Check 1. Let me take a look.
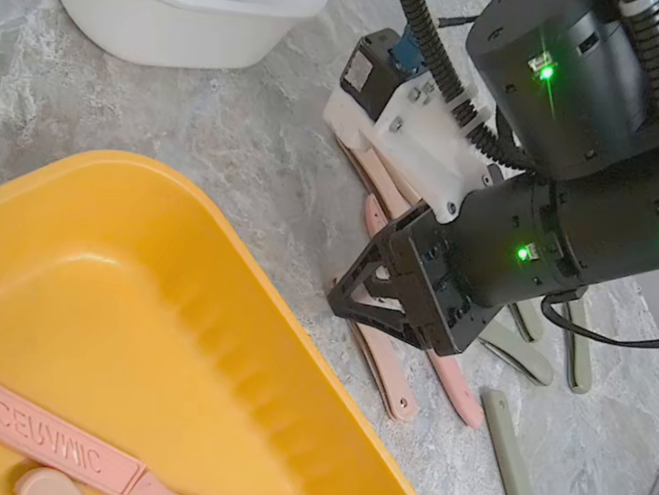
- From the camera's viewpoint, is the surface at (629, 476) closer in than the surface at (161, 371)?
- No
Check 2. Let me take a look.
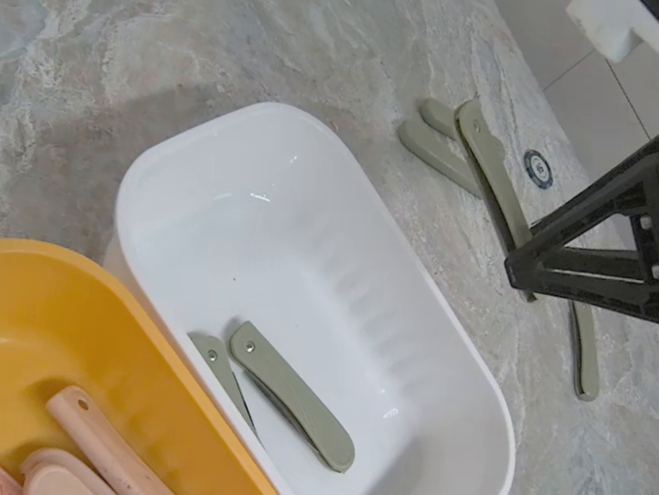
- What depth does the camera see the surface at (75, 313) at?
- ~0.257 m
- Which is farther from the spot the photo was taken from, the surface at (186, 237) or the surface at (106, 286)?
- The surface at (186, 237)
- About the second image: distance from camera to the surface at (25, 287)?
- ~0.246 m
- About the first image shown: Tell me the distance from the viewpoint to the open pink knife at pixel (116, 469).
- ~0.253 m
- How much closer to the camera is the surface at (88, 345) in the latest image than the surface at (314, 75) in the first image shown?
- 0.195 m
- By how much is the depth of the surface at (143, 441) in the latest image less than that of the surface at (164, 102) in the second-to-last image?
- 0.091 m
